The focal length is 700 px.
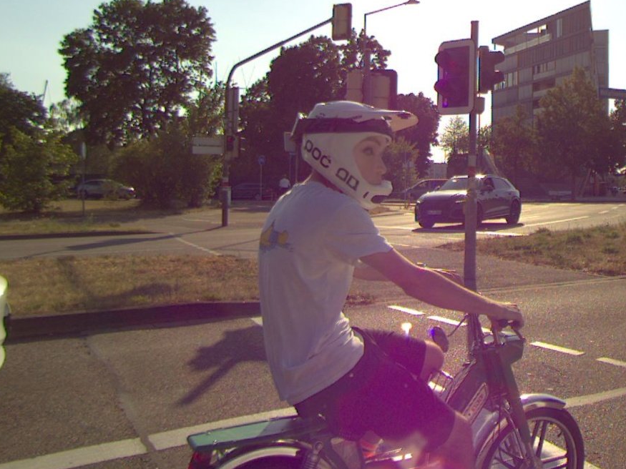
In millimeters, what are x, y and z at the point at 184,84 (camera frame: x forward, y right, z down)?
(74701, -12929, -14962)

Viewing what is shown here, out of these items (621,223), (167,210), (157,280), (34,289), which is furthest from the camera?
(167,210)

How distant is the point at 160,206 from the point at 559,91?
5056 cm

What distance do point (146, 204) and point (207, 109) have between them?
6313 mm

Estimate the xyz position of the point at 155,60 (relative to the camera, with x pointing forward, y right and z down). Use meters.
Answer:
(71.05, -15.09, -16.44)

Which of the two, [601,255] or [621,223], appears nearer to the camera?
[601,255]

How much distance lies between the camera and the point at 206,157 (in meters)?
34.3

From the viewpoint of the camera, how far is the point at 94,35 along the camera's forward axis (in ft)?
236

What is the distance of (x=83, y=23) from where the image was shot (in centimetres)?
7180

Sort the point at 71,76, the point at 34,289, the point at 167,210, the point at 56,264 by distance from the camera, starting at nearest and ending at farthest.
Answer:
the point at 34,289 < the point at 56,264 < the point at 167,210 < the point at 71,76

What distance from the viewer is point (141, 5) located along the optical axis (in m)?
72.3

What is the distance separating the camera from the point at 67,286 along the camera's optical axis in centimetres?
855

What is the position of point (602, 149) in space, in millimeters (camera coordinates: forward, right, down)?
(66471, 28736, -8021)

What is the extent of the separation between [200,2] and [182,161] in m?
45.7

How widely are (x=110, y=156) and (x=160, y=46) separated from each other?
39185mm

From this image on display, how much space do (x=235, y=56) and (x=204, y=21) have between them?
52834 mm

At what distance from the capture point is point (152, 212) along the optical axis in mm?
28204

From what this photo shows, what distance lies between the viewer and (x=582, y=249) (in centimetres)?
1154

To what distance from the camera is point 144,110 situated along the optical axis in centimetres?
7708

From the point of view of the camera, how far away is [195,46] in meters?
75.9

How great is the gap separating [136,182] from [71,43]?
4663 centimetres

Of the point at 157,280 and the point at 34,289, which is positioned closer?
the point at 34,289

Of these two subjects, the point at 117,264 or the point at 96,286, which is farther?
the point at 117,264
